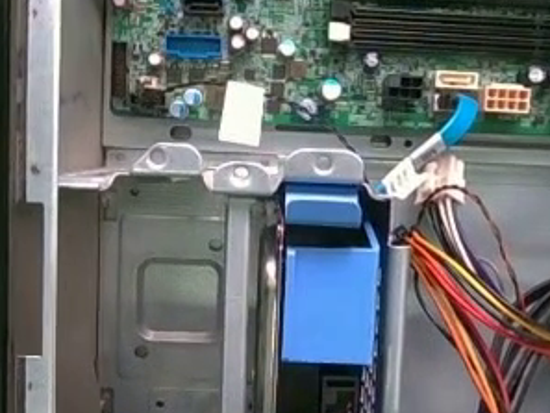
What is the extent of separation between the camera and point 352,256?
0.164m

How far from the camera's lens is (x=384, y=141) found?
0.317 m

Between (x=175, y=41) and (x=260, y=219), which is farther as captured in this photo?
(x=175, y=41)

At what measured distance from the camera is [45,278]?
0.504ft

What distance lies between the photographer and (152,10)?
297 mm

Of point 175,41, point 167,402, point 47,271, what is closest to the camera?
point 47,271

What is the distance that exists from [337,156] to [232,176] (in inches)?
0.92

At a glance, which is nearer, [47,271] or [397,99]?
[47,271]

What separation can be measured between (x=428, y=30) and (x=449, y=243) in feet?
0.284

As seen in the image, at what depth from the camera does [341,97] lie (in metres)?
0.301

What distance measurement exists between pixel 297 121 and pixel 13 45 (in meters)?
0.168

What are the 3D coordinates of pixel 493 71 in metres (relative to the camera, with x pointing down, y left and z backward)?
(-0.056, -0.090, -0.300)

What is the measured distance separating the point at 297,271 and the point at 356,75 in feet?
0.509

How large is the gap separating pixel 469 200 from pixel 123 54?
0.157 metres

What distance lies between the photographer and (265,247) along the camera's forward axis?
0.173m

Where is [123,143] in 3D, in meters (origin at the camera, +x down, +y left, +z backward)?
(-0.026, 0.063, -0.307)

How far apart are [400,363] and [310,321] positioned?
2.9 cm

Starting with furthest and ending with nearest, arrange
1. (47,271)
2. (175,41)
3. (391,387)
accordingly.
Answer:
(175,41), (391,387), (47,271)

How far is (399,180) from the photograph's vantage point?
0.256 m

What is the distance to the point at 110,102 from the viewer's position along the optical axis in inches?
11.79

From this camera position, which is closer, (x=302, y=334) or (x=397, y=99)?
(x=302, y=334)

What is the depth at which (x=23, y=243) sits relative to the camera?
0.493 feet

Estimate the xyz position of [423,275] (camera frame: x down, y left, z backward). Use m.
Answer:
(0.025, -0.054, -0.266)
